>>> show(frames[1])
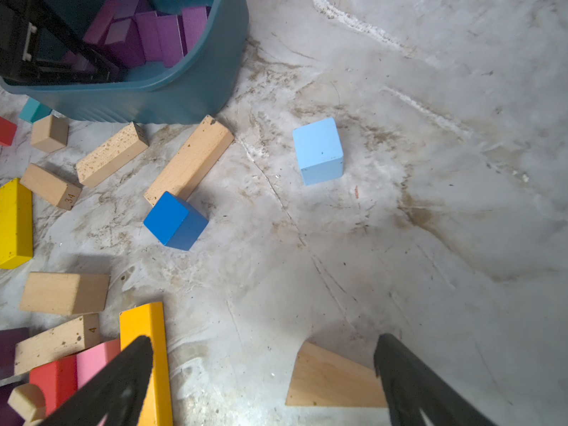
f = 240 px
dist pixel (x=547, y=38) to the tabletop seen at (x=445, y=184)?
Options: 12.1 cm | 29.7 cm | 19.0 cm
12.1 cm
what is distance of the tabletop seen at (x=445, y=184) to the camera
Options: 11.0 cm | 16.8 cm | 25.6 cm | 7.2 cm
16.8 cm
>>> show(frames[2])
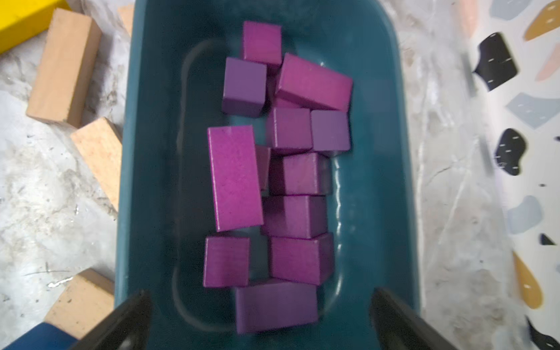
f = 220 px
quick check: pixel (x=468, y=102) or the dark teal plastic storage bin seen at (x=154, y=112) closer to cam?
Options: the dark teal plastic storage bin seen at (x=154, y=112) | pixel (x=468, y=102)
the dark teal plastic storage bin seen at (x=154, y=112)
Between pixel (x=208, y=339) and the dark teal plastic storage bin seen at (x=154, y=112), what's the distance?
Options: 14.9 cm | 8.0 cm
14.9 cm
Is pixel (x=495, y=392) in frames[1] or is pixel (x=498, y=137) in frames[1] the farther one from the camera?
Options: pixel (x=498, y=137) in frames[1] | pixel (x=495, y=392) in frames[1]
pixel (x=498, y=137) in frames[1]
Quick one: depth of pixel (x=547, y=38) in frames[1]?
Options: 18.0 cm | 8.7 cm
18.0 cm
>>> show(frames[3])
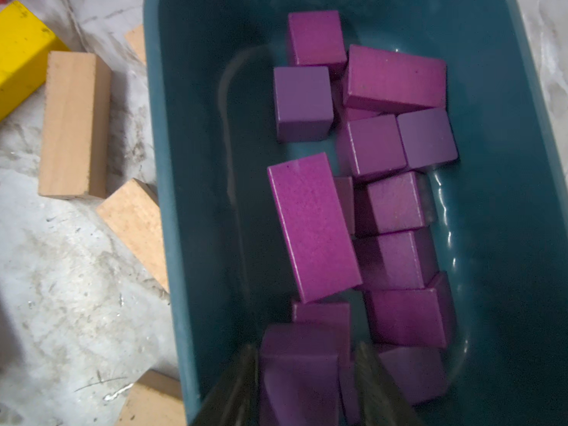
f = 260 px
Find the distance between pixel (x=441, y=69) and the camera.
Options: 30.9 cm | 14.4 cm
14.4 cm
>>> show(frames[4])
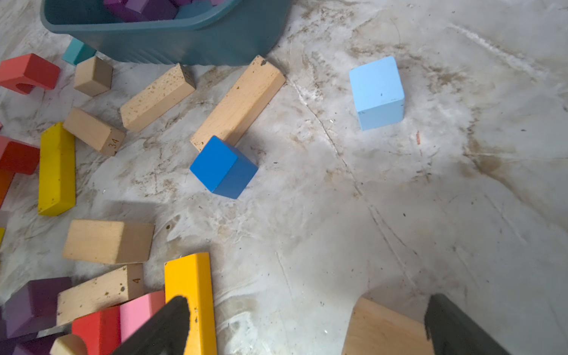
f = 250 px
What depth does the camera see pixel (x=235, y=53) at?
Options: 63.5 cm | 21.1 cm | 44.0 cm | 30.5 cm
21.1 cm
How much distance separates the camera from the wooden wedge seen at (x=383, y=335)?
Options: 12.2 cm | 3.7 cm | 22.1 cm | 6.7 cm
12.2 cm
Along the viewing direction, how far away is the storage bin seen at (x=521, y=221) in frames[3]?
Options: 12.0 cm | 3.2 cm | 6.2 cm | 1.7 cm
12.0 cm
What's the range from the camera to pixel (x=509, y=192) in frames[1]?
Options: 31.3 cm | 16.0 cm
16.0 cm
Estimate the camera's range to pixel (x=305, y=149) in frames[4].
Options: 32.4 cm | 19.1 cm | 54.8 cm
19.1 cm
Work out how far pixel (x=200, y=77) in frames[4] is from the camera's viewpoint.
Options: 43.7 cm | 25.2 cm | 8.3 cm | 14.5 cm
25.2 cm
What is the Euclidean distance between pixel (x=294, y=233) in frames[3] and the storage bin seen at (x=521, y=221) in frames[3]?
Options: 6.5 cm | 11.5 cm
11.5 cm
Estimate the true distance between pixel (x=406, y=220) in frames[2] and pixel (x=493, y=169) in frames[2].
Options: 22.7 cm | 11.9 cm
22.7 cm
